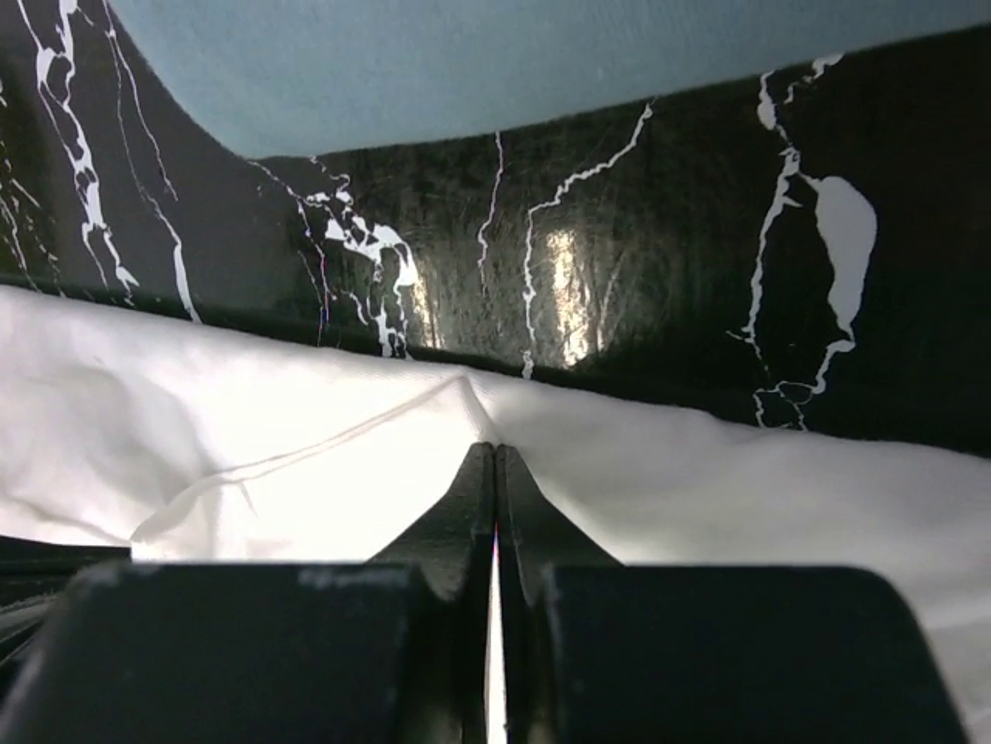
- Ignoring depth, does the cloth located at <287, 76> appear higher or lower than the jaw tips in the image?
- higher
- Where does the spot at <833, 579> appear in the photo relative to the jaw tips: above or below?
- below
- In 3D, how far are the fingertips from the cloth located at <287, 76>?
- 94 mm
